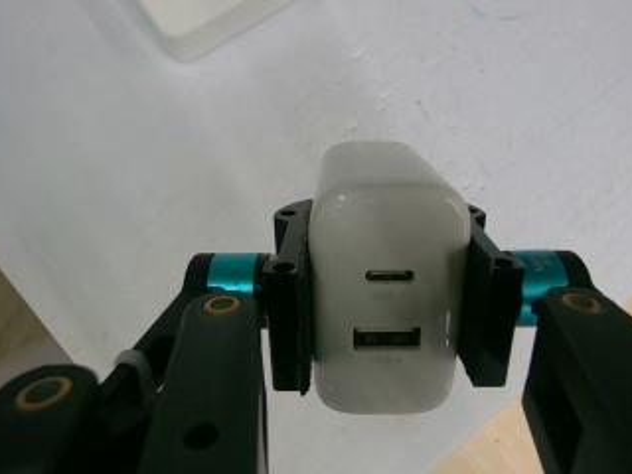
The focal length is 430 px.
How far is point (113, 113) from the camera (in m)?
0.225
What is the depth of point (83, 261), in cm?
22.1
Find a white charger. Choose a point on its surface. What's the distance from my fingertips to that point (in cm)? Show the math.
Where the fingertips would meet: pixel (367, 261), depth ≈ 11.2 cm
White charger: pixel (390, 216), depth ≈ 8.6 cm
Forward = object depth - fingertip depth = 8.6 - 11.2 = -2.6 cm
Right of the fingertips ≈ 0.3 cm
Down from the fingertips ≈ -1.1 cm
Total distance = sqrt(forward^2 + right^2 + down^2) = sqrt((-2.6)^2 + 0.3^2 + (-1.1)^2) = 2.8 cm
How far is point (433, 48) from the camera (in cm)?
25.9
